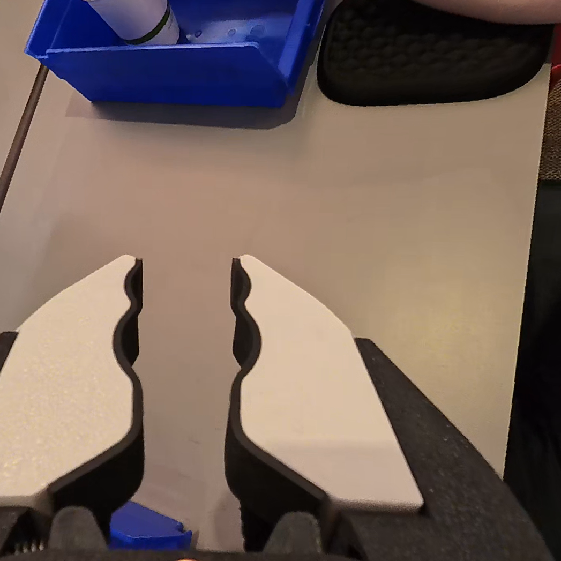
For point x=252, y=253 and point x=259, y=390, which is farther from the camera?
point x=252, y=253

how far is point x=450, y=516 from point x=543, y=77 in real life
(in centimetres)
44.4

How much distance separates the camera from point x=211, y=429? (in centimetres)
38.1

